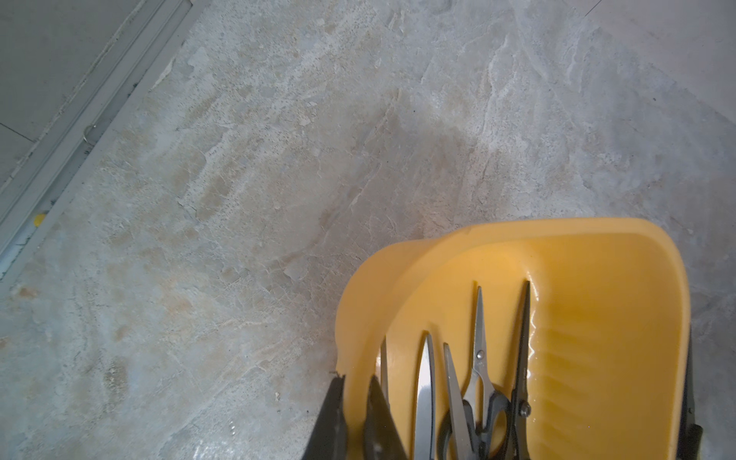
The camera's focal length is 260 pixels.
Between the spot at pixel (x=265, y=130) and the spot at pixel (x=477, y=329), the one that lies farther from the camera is the spot at pixel (x=265, y=130).
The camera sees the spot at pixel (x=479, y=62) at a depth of 24.3cm.
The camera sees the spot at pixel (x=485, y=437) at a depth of 15.8cm.
